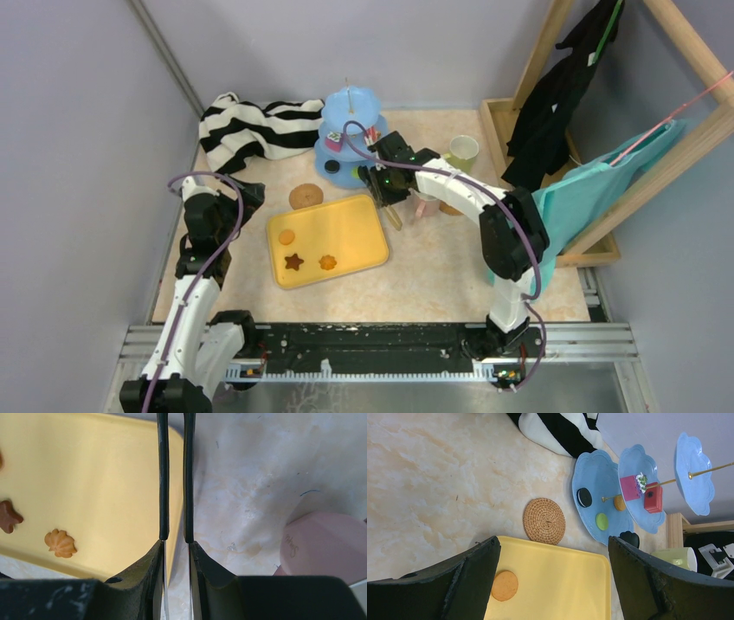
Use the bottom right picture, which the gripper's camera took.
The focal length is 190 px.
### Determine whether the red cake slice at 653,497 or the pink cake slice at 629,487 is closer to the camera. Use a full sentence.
Between the red cake slice at 653,497 and the pink cake slice at 629,487, the lens is nearest to the pink cake slice.

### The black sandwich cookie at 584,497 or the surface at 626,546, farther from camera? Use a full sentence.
Of the pair the black sandwich cookie at 584,497 and the surface at 626,546, the one farther out is the black sandwich cookie at 584,497.

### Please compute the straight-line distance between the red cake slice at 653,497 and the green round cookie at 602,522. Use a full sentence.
The green round cookie at 602,522 lies at a distance from the red cake slice at 653,497 of about 12.7 cm.

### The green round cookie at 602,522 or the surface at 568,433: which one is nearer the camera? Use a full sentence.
Measured from the camera, the closer of the green round cookie at 602,522 and the surface at 568,433 is the surface at 568,433.

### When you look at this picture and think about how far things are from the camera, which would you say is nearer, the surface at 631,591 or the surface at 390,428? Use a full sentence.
Between the surface at 631,591 and the surface at 390,428, the one more in the foreground is the surface at 631,591.

